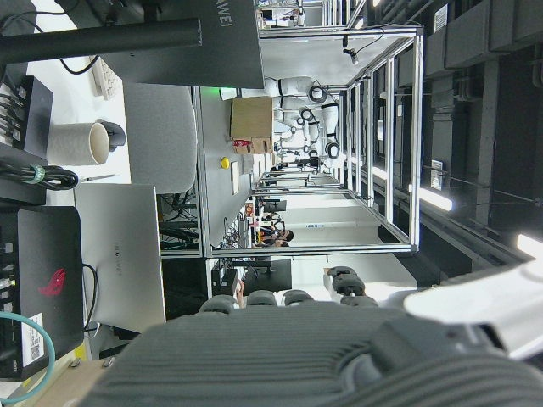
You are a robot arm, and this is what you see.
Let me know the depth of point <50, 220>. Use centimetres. I'd estimate 69.6 cm.
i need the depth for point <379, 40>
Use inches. I'd say 80.7 in.
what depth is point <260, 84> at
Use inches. I'd estimate 32.7 in.
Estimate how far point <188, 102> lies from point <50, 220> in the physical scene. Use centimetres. Straight line: 61.2 cm.
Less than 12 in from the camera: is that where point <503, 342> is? yes
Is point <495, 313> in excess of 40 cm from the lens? no
